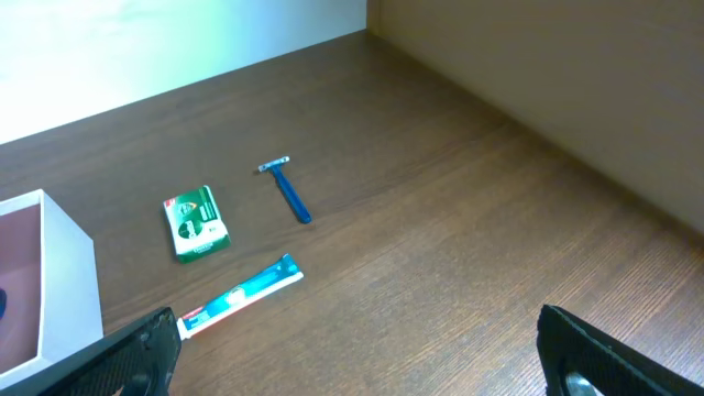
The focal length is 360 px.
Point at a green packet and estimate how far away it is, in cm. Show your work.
Pixel: (199, 231)
Edges: (172, 233), (219, 215)
Size in pixels = sqrt((219 - 172)**2 + (233 - 215)**2) = 50 px
Physical size ~ 5.5 cm
Depth = focal length * physical size / size in pixels = 360 * 5.5 / 50 = 39.6 cm
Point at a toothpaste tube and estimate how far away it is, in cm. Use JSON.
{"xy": [282, 274], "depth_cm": 38.4}
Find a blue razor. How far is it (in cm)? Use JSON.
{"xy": [272, 165], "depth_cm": 49.9}
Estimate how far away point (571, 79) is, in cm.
48.7
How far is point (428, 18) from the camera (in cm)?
65.4
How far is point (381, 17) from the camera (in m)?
0.757
